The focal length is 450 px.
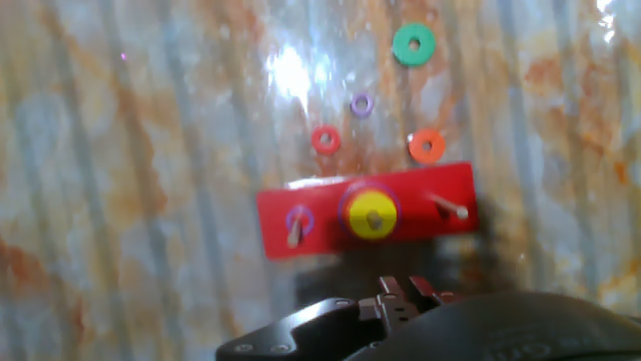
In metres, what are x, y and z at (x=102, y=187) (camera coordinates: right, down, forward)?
(-0.188, 0.004, 0.382)

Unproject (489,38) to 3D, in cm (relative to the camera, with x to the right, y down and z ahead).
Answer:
(13.3, -11.8, 37.2)

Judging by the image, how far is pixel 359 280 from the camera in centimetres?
39.3

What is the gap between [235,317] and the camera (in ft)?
1.29

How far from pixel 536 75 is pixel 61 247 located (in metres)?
0.42

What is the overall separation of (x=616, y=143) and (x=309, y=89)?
0.860 feet

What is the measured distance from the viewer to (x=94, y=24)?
0.37m

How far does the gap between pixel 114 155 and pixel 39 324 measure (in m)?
0.16

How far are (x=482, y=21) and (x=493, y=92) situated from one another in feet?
0.19

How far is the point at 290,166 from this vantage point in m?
0.38

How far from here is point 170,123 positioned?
14.86 inches

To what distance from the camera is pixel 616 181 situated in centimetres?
38.7

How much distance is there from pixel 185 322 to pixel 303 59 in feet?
0.81

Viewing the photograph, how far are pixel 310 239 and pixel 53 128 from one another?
0.23 meters

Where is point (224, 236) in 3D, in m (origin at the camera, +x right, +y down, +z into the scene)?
(-0.087, 0.046, 0.387)

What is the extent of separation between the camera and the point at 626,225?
39.2 cm

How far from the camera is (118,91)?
0.37m

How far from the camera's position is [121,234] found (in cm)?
38.6
